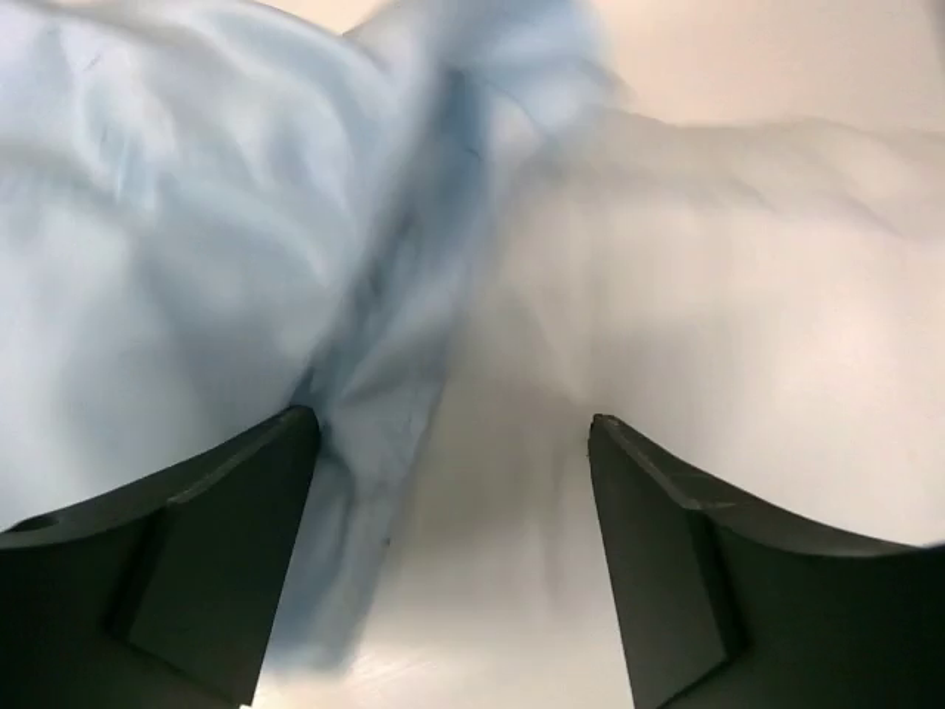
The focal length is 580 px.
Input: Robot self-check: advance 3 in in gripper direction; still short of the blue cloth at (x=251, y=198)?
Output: no
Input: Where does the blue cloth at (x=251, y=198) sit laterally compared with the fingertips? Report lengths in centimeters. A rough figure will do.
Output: My estimate is 6 cm to the left.
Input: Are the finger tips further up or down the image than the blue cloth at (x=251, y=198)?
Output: In the image, the finger tips appear further down.
